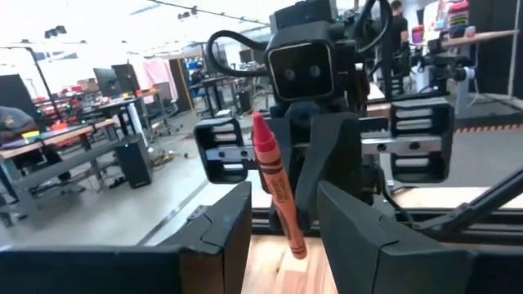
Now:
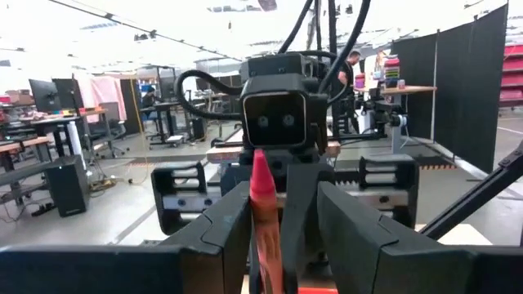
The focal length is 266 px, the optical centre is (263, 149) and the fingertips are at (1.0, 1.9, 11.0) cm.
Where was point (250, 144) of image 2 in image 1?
[279, 97]
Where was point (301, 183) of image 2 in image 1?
[325, 132]
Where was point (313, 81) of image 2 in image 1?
[339, 27]
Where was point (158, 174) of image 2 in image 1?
[200, 130]
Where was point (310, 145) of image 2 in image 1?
[338, 95]
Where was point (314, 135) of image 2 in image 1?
[343, 85]
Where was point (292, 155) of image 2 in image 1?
[318, 106]
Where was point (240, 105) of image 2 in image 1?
[266, 60]
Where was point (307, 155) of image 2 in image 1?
[334, 105]
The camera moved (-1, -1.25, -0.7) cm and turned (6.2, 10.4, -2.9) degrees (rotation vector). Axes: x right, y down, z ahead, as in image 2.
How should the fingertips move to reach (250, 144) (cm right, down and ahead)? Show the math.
Match in image 1: (279, 97)
Lens distortion: small
Without the rotation = (279, 97) rotated by (-6.2, -10.4, 2.9) degrees = (233, 126)
Disparity in y = 126 - 144 = -18 px
Pixels from centre = 126 - 149 = -23 px
Depth = (focal length · move down - pixels from centre · move ahead) / disparity = (266 · (-1.25) - (-23) · (-0.7)) / (-18) = (-332.5 - 16.1) / (-18) = -348.6 / (-18) = 19.4 cm
Right of the camera = (x - centre x) · depth / focal length = (250 - 263) · 19.4 / 266 = -0.9 cm
Down from the camera = (y - centre y) · depth / focal length = (144 - 149) · 19.4 / 266 = -0.4 cm
Offset = (right, down, depth) - fingertips = (-0.9, -0.4, 19.4) - (1.0, 1.9, 11.0) = (-1.9, -2.3, 8.4) cm
Between the fingers? no
